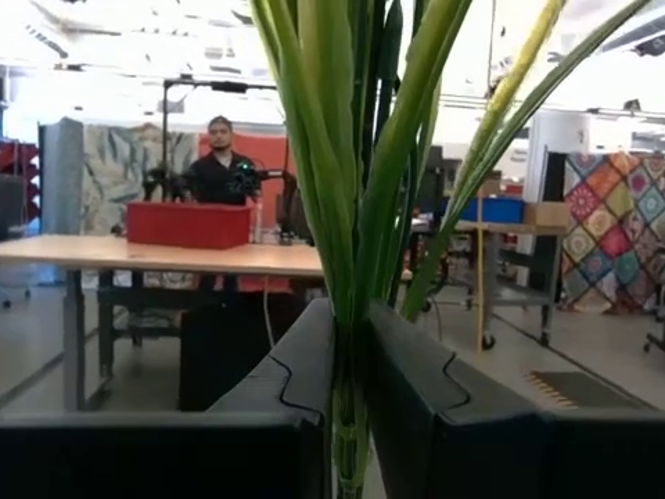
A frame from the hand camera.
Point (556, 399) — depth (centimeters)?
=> 268 cm
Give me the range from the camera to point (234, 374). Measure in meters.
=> 2.14 m
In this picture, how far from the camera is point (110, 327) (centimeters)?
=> 252 cm
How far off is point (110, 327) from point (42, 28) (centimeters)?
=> 369 cm
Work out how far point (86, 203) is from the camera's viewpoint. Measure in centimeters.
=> 449 cm
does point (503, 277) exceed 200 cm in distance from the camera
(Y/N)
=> Y
